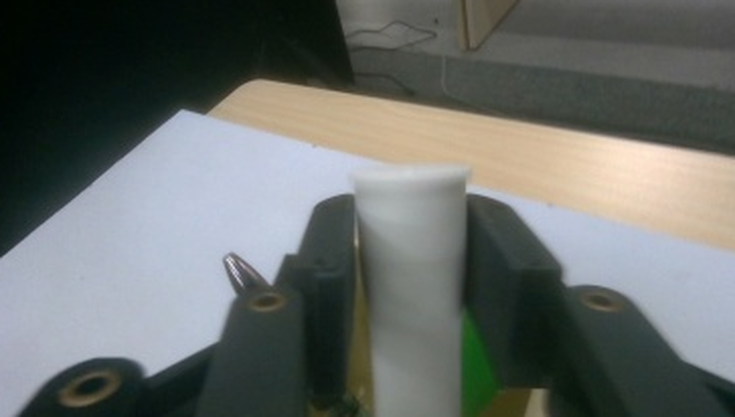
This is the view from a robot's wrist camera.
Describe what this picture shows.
A dark gripper holds a white cylindrical object above a wooden table partly covered by a white sheet, with a metal tip and something green partly visible behind.
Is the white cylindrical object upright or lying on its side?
Upright
distance camera the white tube @ [414, 292]
8.6 centimeters.
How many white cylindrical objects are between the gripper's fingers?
There is one white cylindrical object between the fingers.
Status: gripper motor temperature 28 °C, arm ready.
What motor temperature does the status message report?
The gripper motor temperature is 28 °C.
